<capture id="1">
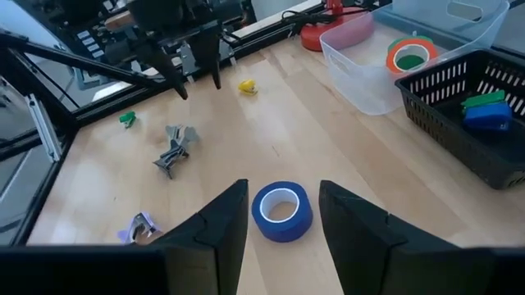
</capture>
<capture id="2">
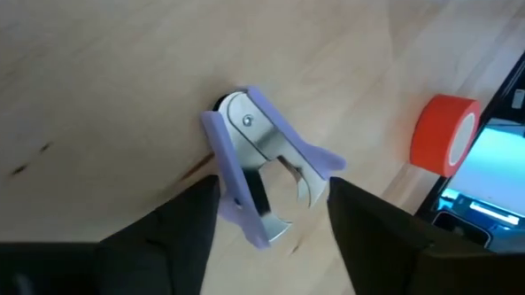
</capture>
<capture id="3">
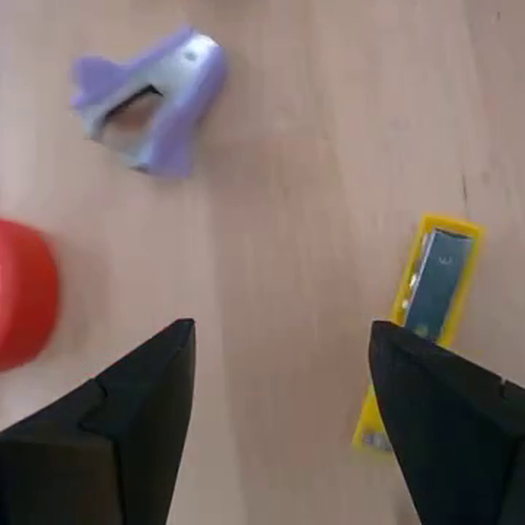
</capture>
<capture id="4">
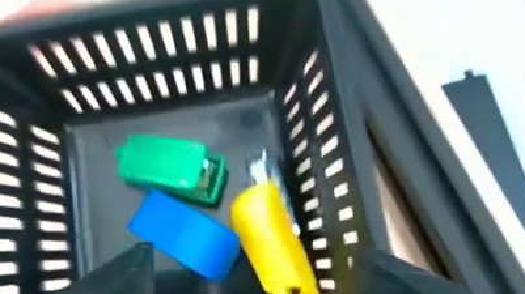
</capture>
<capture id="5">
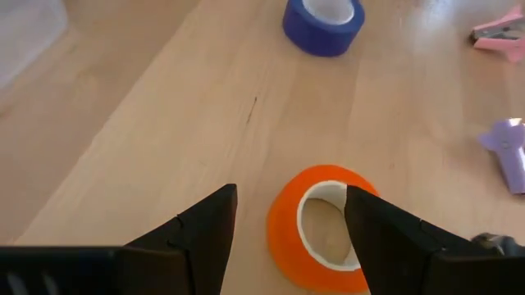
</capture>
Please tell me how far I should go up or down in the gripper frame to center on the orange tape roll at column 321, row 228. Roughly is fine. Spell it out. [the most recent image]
Down: four centimetres
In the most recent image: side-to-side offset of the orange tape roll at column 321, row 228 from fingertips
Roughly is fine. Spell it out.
Right: two centimetres
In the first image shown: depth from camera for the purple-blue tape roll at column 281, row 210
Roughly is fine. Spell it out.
Thirty centimetres
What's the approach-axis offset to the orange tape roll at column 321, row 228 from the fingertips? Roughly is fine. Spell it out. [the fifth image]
Three centimetres
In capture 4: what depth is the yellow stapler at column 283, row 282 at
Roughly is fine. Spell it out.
Fourteen centimetres
